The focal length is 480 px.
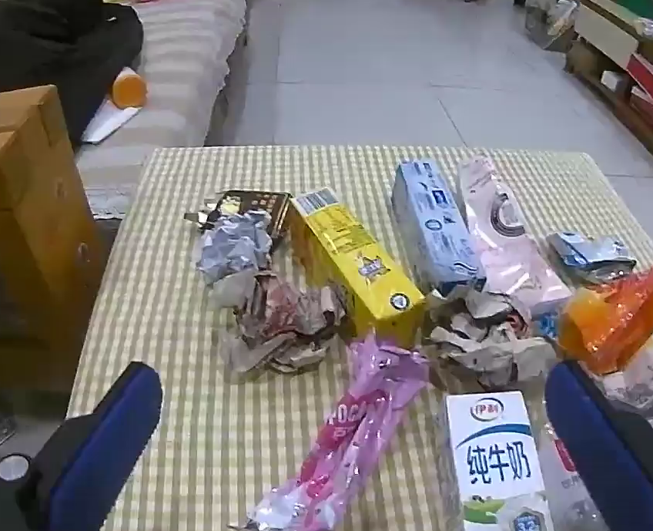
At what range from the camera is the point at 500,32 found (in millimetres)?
2305

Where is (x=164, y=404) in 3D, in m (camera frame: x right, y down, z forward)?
(-0.109, 0.094, 0.298)

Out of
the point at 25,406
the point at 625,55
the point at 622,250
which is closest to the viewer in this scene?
the point at 622,250

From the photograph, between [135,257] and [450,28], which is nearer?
[135,257]

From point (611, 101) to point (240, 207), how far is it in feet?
6.181

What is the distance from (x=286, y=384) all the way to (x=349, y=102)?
141.5cm

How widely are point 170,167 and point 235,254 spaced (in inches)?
8.53

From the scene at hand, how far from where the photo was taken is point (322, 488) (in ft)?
0.823

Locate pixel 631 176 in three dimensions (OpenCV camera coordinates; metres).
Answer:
(1.017, -0.283, 1.333)

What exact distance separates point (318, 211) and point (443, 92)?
1523mm

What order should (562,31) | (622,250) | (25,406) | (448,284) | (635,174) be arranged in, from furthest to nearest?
(562,31) → (635,174) → (25,406) → (622,250) → (448,284)

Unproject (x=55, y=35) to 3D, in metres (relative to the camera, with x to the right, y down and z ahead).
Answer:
(-0.577, -0.463, 0.788)

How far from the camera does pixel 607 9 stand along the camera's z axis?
154.7 centimetres

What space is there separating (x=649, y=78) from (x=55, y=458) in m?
1.912

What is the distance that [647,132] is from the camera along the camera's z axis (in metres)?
1.437

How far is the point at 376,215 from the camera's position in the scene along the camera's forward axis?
0.440 m

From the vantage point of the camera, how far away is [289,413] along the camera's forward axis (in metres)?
0.299

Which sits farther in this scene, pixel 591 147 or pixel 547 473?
pixel 591 147

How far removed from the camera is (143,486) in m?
0.255

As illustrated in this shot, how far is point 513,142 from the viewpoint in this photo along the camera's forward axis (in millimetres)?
1423

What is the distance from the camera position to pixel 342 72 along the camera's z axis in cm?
175.5

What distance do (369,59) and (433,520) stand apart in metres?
1.915

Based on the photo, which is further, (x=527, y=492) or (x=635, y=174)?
(x=635, y=174)
